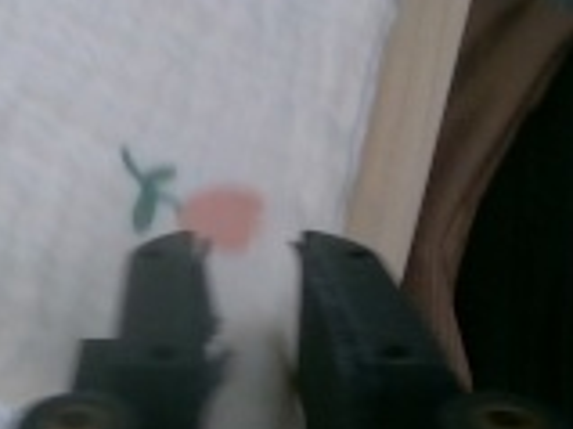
The spot at <59, 5> is at a depth of 14.2 centimeters.
The spot at <344, 243> appears at a camera distance of 10.4 centimeters.
Between the spot at <491, 192> and the spot at <455, 41>, the more distant from the lens is the spot at <491, 192>.
The estimated depth of the spot at <149, 391> from the camera is 7.4 centimeters.
The camera sees the spot at <239, 73> at a depth of 15.7 centimeters.
